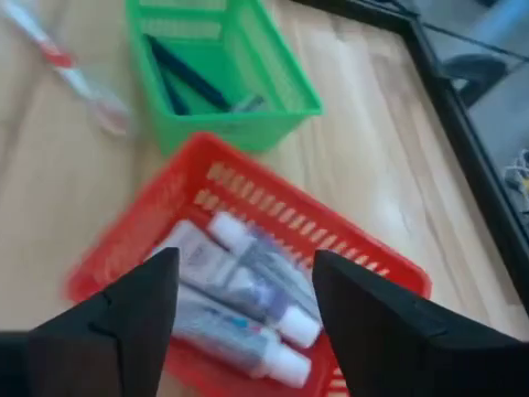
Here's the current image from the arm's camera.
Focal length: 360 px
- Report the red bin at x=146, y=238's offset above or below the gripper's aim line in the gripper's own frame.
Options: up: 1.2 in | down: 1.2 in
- down: 1.2 in
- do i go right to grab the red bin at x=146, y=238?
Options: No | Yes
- No
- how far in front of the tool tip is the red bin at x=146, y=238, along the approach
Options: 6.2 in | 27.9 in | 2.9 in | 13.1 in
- 2.9 in
